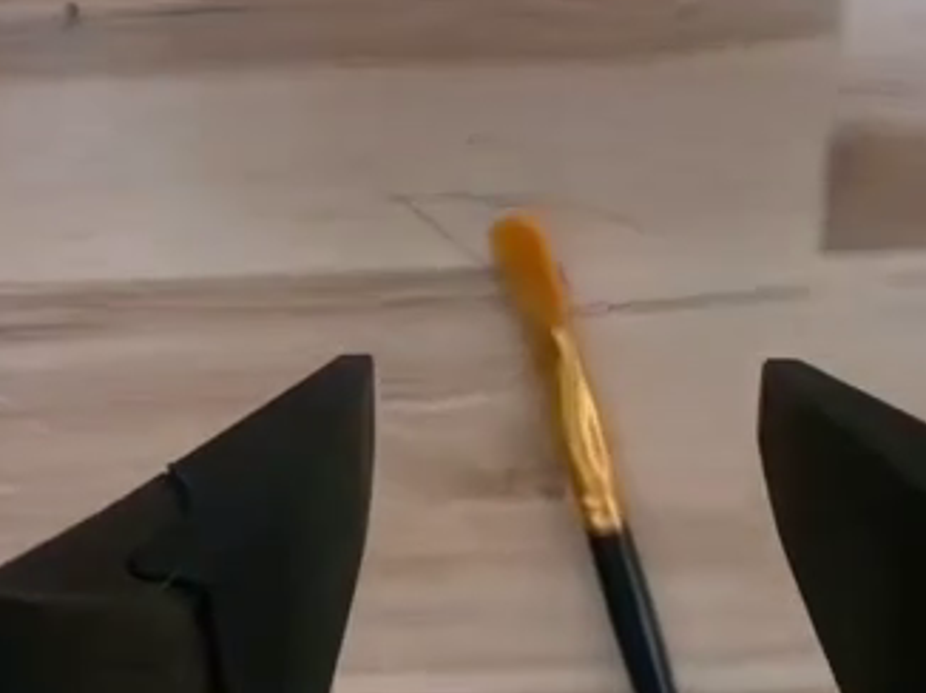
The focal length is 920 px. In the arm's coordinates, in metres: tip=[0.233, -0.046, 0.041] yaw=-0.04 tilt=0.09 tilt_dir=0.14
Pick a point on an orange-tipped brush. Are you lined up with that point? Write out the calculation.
Orange-tipped brush: pixel (575, 433)
Spot straight below the gripper: (517, 281)
Offset right in the image ≈ 0.010 m
Offset up in the image ≈ -0.027 m
Image right, in the arm's axes = (cos(yaw), sin(yaw)) = (cos(-0.04), sin(-0.04)) = (0.999, -0.040)
Image up, in the arm's axes = (-sin(yaw), cos(yaw)) = (0.040, 0.999)
Move = offset right * image right + offset up * image up = 0.010 * (0.999, -0.040) + (-0.027) * (0.040, 0.999) = (0.009, -0.027) m
New position = tip + move = (0.233, -0.046) + (0.009, -0.027) = (0.242, -0.073) m
Distance to move = sqrt(0.009^2 + (-0.027)^2) = 0.028 m
Lined up (within 0.02 m)? 0.028 >= 0.02, so no
